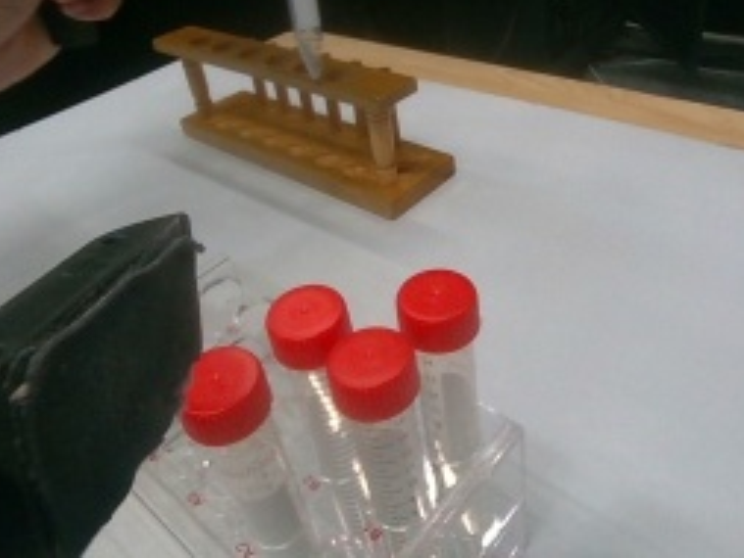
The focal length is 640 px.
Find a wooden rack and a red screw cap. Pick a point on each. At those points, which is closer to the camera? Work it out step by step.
Wooden rack: pixel (313, 127), depth ≈ 49.7 cm
Red screw cap: pixel (436, 298), depth ≈ 16.1 cm
Depths: 16.1 < 49.7
Closer to the camera: red screw cap
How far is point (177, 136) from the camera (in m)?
0.541
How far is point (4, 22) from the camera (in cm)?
28.2
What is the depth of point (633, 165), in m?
0.438
